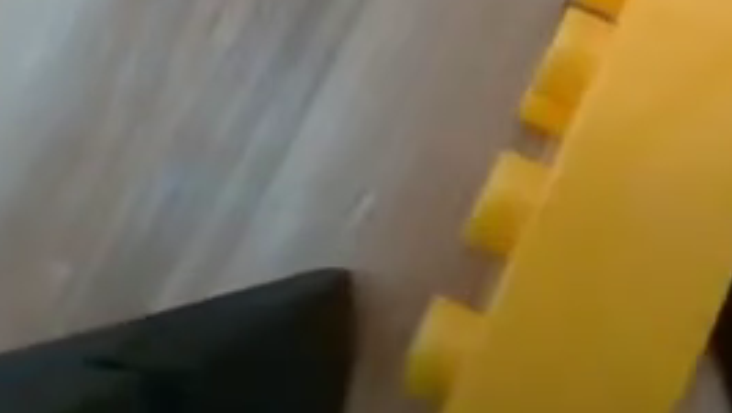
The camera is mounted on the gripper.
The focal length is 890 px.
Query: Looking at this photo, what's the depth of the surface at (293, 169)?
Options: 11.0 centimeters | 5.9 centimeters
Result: 11.0 centimeters
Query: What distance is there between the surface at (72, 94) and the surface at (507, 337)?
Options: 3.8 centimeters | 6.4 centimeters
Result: 6.4 centimeters
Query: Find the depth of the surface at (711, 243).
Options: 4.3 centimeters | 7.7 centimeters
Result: 7.7 centimeters
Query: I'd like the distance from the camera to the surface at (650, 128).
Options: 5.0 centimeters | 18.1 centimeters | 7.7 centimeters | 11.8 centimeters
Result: 7.7 centimeters
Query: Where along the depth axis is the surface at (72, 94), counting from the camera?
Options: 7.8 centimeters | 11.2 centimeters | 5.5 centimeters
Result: 11.2 centimeters
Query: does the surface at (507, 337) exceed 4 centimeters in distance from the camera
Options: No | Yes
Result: Yes
